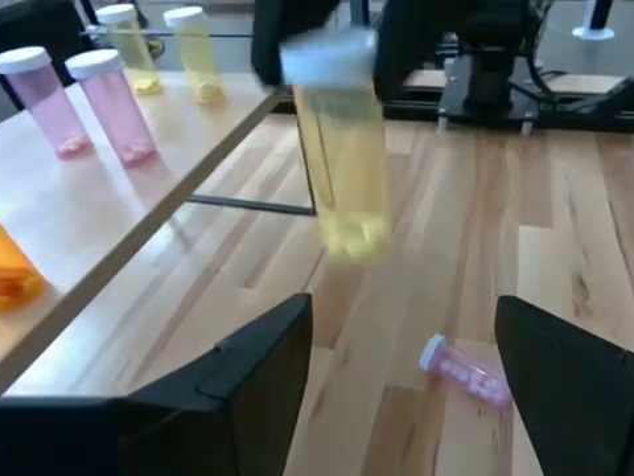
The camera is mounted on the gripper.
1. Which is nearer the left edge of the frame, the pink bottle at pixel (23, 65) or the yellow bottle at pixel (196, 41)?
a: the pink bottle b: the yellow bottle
a
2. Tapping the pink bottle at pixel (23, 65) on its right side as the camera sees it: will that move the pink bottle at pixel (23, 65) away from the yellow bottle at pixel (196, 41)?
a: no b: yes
b
